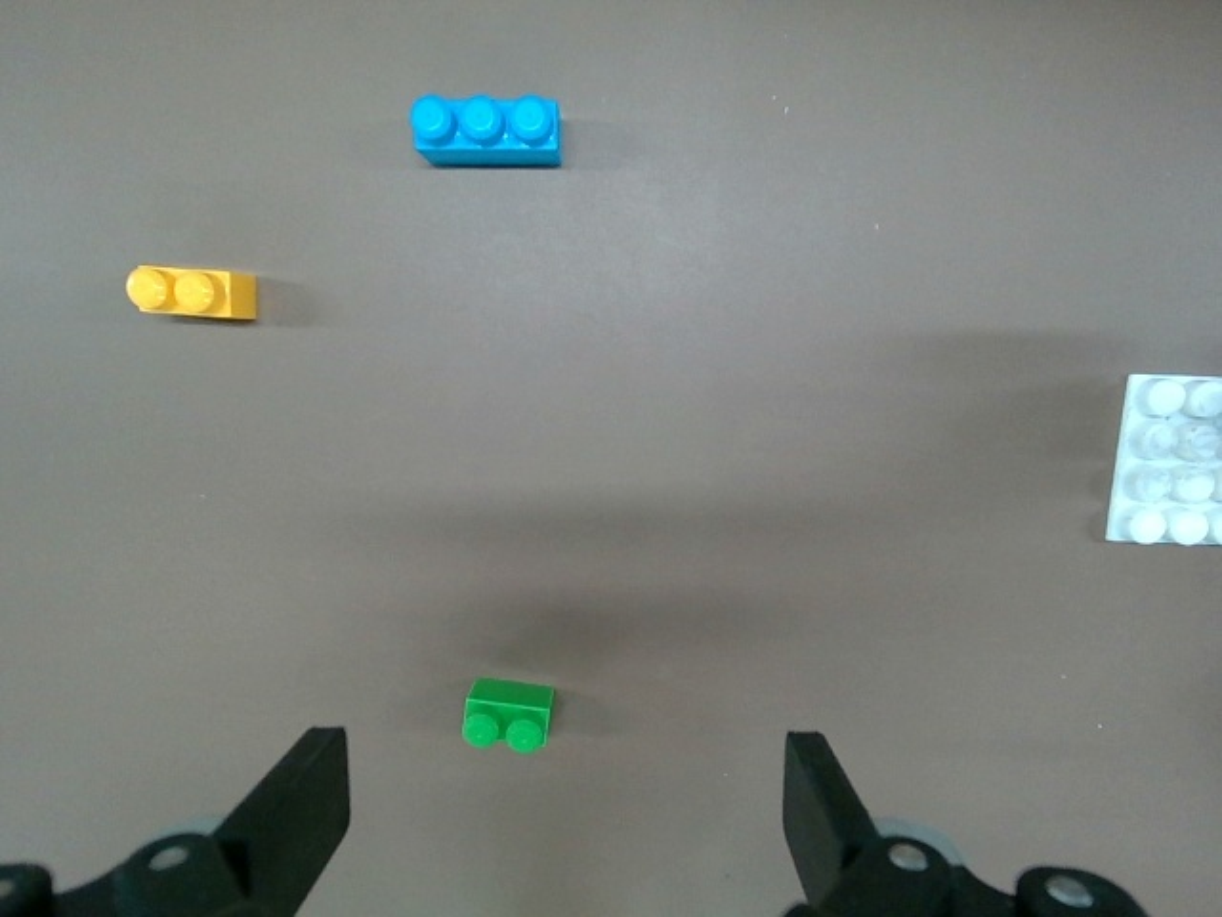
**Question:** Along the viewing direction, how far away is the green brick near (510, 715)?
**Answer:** ~0.538 metres

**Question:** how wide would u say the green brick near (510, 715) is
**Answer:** ~0.063 metres

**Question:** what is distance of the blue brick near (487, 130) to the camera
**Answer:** ~0.467 metres

